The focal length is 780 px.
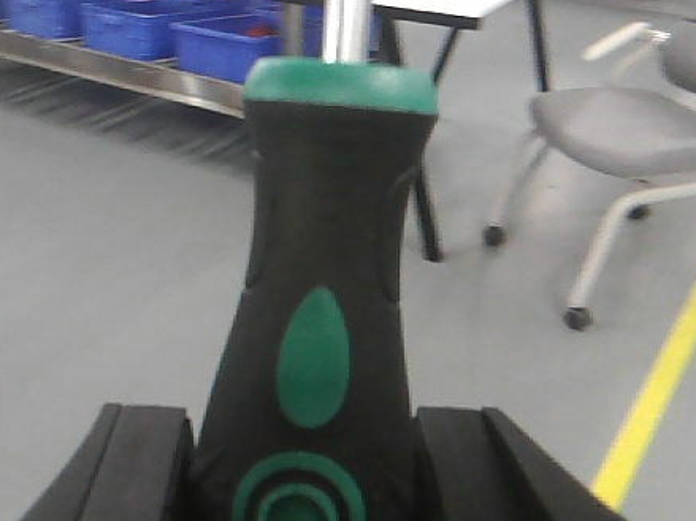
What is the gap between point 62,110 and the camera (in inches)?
126.38

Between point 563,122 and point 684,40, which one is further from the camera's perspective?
point 684,40

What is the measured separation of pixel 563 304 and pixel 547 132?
44.4 cm

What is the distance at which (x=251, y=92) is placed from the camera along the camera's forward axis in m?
0.113

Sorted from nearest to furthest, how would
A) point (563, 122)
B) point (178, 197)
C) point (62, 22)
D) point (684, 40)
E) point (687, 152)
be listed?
point (687, 152), point (563, 122), point (684, 40), point (178, 197), point (62, 22)

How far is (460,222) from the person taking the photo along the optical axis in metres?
2.430

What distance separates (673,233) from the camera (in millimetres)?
2392

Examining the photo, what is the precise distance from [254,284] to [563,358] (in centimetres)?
185.4

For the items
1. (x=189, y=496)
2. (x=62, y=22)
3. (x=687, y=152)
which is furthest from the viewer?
(x=62, y=22)

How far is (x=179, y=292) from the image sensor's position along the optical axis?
2078 millimetres

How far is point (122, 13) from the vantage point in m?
2.625

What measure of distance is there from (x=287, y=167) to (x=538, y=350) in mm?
1867

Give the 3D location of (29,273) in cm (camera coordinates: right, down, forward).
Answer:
(-88.7, 3.5, 214.9)

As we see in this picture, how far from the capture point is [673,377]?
1.824 metres

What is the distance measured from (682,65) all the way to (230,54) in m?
1.270

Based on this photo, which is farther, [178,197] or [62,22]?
[62,22]

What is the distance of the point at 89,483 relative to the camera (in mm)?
90

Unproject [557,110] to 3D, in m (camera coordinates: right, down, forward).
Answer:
(0.529, -0.383, 2.030)

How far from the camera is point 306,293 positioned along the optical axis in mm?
100

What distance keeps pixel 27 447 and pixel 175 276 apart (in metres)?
0.678

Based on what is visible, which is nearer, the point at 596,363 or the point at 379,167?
the point at 379,167

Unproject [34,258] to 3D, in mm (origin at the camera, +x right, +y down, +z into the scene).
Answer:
(-900, -5, 2214)

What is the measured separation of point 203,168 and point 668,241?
4.962 ft
